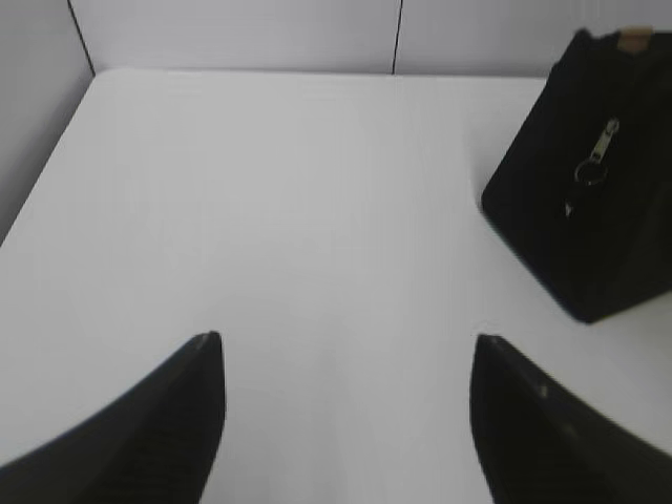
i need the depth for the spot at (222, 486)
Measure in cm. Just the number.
33.3

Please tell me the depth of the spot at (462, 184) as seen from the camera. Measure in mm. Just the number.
553

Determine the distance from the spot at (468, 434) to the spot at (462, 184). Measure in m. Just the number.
0.275

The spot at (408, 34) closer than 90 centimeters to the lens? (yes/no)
Yes.

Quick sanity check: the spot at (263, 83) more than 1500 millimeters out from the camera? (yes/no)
No.

